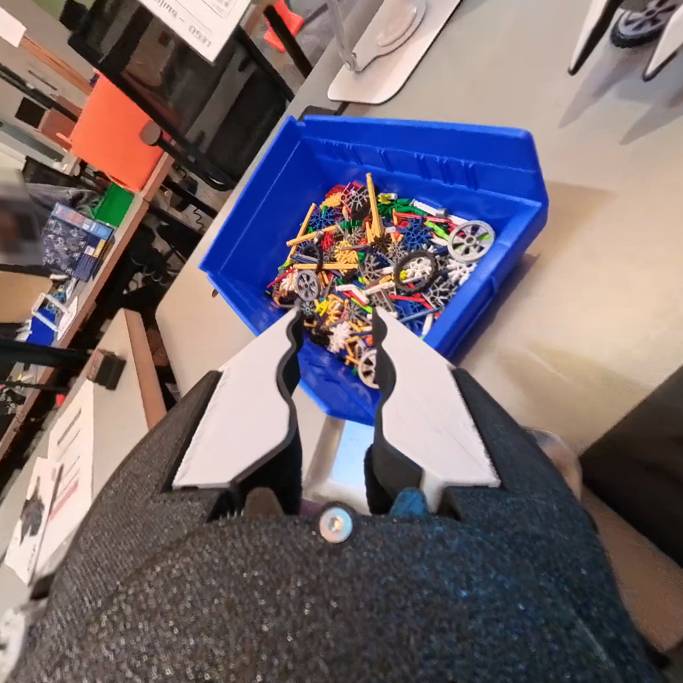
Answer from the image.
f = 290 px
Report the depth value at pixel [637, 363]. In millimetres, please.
Depth: 190 mm.

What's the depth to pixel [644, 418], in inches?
The camera is 6.8 in from pixel [644, 418].

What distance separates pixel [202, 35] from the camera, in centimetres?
Maybe 30.6 cm.

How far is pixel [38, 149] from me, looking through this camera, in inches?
154.9 in, roughly.

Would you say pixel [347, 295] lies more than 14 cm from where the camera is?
yep

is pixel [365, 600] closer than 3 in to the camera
yep

